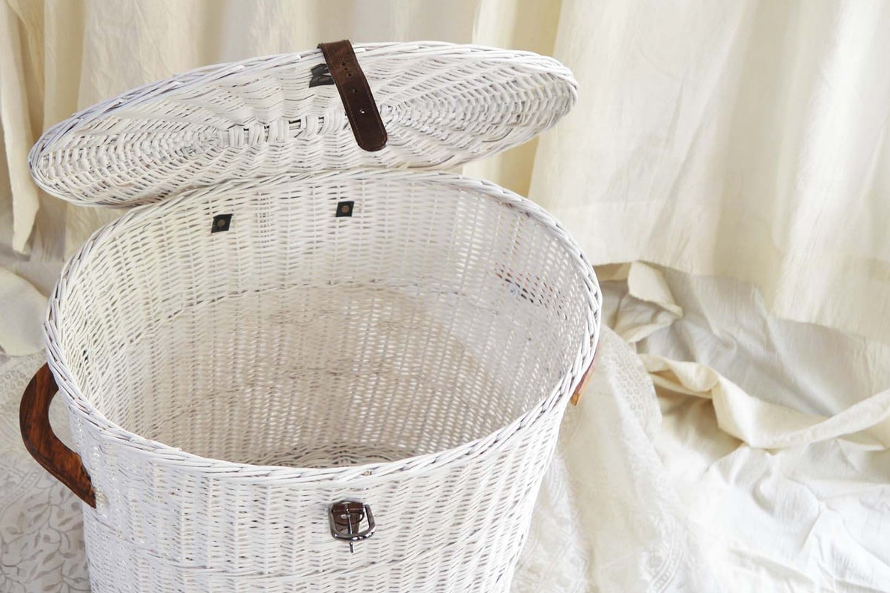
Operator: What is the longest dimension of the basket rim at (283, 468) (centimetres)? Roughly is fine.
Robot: 40
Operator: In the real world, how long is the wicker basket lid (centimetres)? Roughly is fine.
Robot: 46
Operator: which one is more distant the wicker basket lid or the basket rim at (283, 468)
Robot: wicker basket lid
